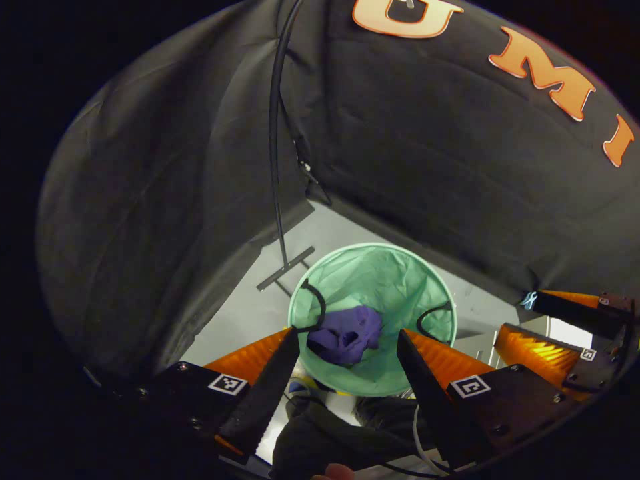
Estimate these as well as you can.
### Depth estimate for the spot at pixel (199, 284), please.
The depth is 82.9 centimeters.

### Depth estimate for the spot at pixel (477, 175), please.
The depth is 51.9 centimeters.

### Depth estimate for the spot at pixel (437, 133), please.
The depth is 49.1 centimeters.

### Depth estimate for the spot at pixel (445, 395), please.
The depth is 6.2 centimeters.

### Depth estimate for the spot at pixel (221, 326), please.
The depth is 77.7 centimeters.

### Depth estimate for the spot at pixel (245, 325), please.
The depth is 77.6 centimeters.

